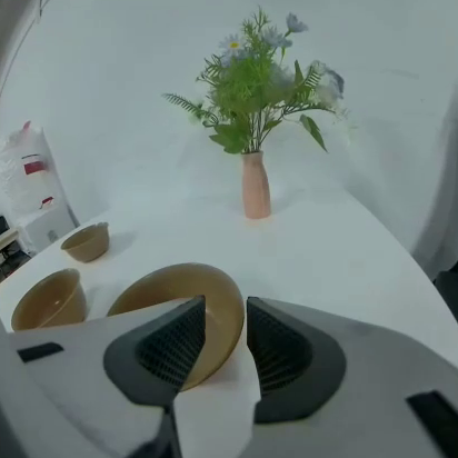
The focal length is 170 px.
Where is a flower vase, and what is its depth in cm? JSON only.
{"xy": [257, 192], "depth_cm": 31.8}
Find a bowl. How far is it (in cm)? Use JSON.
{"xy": [187, 279], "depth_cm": 14.5}
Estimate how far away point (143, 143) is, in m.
0.50
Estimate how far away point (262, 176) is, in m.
0.31
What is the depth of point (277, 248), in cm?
24.6
